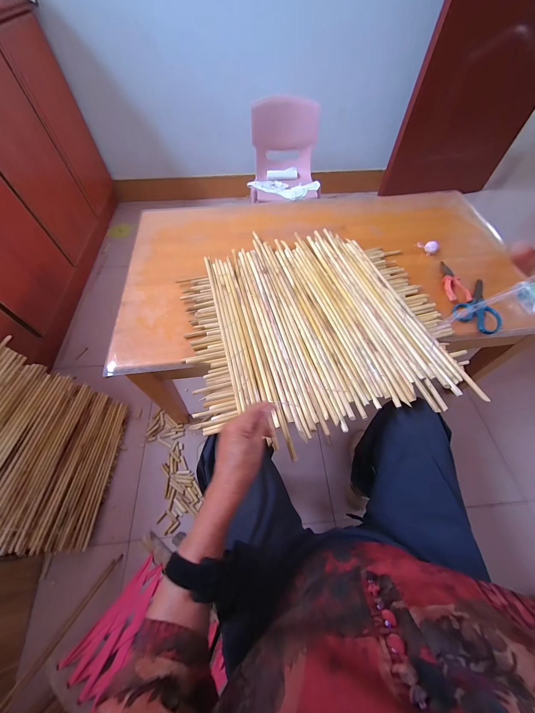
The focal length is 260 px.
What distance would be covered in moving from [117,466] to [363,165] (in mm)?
1868

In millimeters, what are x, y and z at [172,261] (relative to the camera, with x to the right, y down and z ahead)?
(-252, -252, 686)

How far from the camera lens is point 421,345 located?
523mm

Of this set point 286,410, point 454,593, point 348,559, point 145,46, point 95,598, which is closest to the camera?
point 454,593

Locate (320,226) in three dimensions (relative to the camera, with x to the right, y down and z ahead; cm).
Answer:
(16.4, -40.3, 79.9)

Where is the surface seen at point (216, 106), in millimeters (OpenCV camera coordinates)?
(-276, -1340, 1378)

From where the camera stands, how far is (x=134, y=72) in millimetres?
1192

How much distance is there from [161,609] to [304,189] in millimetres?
1338

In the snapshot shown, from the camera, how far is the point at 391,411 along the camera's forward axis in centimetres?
51.4

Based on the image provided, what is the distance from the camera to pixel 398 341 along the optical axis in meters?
0.531

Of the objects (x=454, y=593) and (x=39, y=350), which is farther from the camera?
(x=39, y=350)

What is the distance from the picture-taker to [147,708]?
0.199m

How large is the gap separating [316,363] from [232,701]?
0.422 meters

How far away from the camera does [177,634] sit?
0.242 metres

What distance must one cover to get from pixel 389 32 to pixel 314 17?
1.113ft

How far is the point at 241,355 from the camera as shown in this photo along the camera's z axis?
1.718 feet

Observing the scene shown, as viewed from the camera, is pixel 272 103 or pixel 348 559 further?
pixel 272 103

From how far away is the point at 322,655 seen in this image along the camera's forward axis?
0.205m

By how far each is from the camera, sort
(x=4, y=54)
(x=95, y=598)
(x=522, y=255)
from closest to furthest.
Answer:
(x=522, y=255) → (x=95, y=598) → (x=4, y=54)

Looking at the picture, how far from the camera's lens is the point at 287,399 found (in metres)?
0.475

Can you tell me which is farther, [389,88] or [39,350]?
[389,88]

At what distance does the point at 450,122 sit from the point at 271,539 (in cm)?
177.9

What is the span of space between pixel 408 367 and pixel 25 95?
148.9cm
